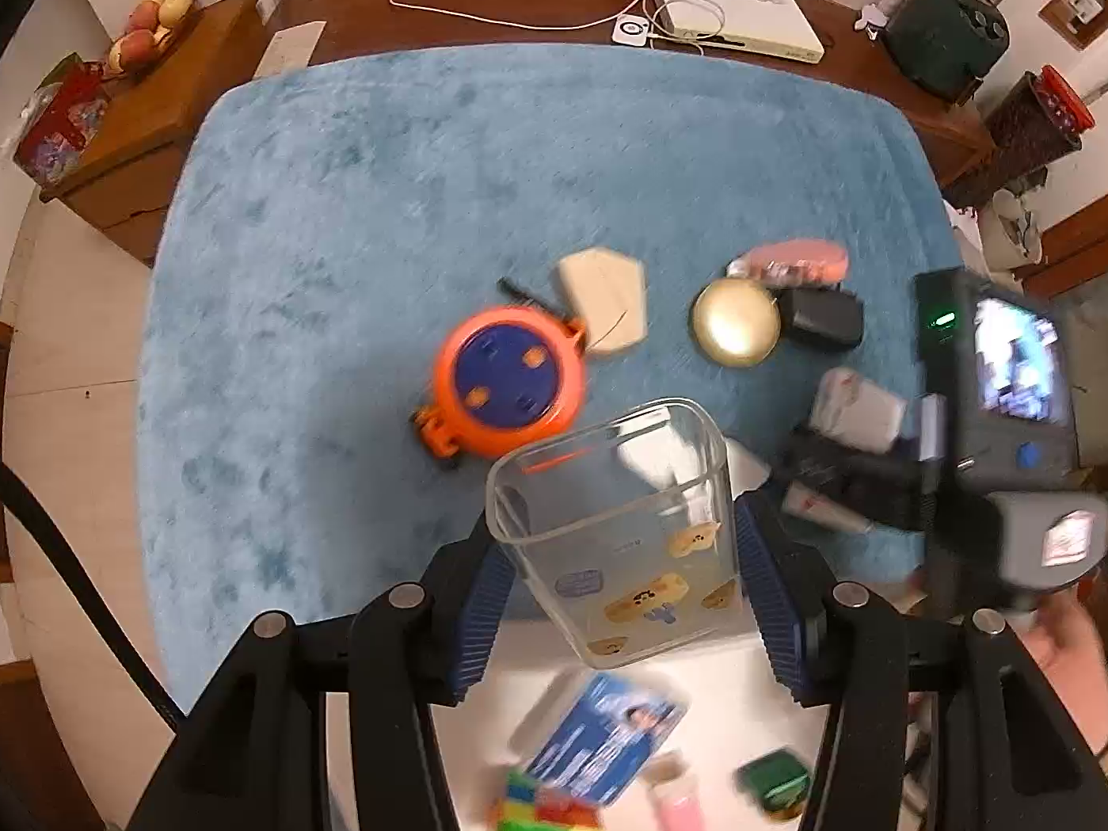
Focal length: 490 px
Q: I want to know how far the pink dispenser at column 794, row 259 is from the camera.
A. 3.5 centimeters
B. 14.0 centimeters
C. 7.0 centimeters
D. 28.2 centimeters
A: D
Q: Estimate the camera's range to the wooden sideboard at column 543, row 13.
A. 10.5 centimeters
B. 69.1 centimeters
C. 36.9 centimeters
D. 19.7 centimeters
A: B
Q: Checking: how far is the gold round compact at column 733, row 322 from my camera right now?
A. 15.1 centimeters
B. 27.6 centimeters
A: B
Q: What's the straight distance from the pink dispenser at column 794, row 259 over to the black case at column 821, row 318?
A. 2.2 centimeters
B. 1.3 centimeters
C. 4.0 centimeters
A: C
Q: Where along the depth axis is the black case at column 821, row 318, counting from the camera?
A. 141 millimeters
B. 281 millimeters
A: B
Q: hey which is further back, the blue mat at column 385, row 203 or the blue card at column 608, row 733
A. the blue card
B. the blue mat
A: B
